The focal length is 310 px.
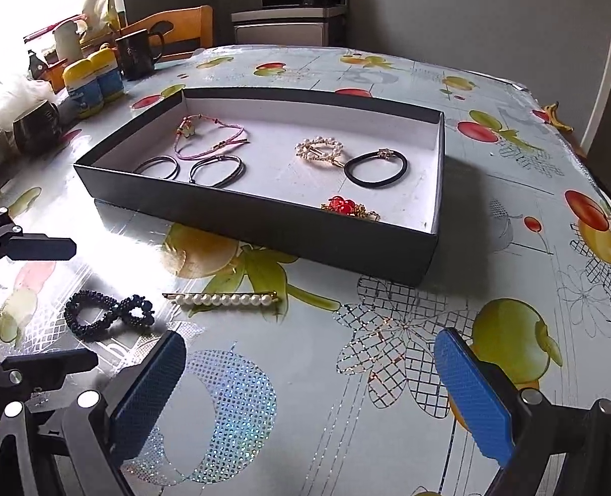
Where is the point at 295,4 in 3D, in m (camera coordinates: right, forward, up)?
(-0.049, 1.095, 1.111)

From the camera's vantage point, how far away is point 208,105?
1.051 feet

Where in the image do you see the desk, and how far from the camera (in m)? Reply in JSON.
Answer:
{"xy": [311, 447], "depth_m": 0.113}

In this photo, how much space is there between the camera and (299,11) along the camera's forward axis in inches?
35.49

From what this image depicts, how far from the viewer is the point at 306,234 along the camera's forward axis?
0.550 ft

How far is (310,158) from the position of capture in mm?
249

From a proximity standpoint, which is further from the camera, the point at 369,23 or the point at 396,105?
the point at 369,23

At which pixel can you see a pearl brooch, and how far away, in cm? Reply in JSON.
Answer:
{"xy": [318, 151], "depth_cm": 25.7}

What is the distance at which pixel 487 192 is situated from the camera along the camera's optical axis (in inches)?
8.81

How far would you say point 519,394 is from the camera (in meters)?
0.063

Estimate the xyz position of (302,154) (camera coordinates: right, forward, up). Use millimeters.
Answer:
(-2, 256, 80)

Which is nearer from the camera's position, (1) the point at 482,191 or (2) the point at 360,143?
(1) the point at 482,191

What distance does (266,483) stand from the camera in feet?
0.334

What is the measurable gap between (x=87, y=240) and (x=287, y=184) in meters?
0.170

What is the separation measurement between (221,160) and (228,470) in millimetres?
237

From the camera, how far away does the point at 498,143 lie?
0.933ft

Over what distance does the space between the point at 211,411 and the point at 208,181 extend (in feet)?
0.584

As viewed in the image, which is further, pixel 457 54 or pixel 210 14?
pixel 457 54

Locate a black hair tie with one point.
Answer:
[376,169]

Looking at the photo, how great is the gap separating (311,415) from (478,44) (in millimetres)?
1506

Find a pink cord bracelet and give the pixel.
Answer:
(210, 140)
